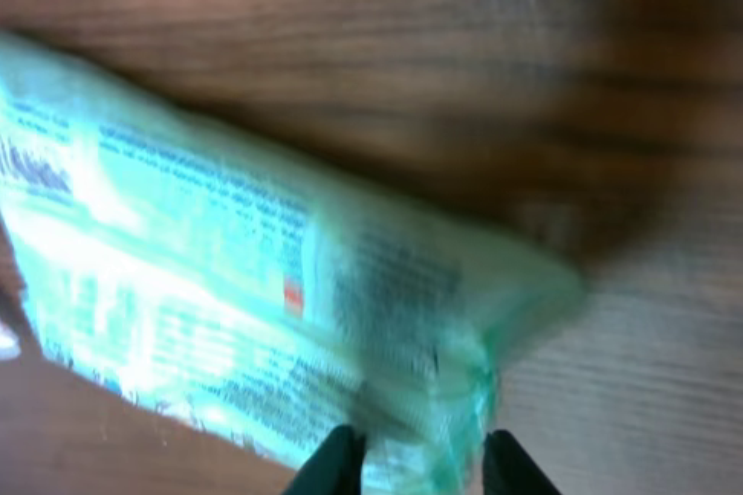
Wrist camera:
Suppose the right side of the image were blacked out. Would the barcode seen at (20,162) be hidden?
(1) yes
(2) no
Answer: (2)
Spin the picture a full turn in its own plane. Which side of the barcode seen at (20,162) is the teal packet seen at (275,243) on then, right or left?
(1) right
(2) left
Answer: (1)
Which has less clearance from the photo's bottom edge, the teal packet seen at (275,243) or the barcode seen at (20,162)?
(1) the barcode
(2) the teal packet
Answer: (2)
If y grows downward from the top of the photo, does the teal packet seen at (275,243) have a smaller y than the barcode seen at (20,162)?
(1) yes
(2) no
Answer: (2)
